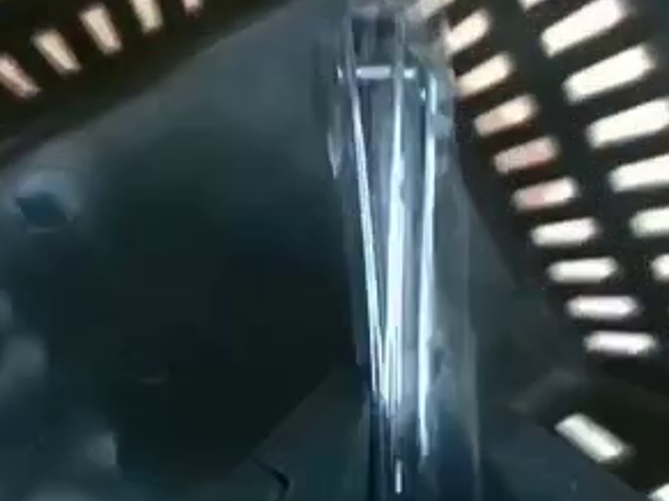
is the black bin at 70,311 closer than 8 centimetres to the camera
no
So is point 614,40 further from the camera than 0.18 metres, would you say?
no
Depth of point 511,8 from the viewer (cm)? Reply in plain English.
Measured from the camera, point 511,8 is 10.1 centimetres away.
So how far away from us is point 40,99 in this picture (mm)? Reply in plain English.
Point 40,99 has a depth from the camera of 107 millimetres.
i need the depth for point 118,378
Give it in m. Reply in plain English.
Point 118,378 appears at a camera distance of 0.117 metres.
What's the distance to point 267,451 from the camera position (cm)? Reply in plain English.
In camera coordinates, point 267,451 has a depth of 7.5 centimetres.
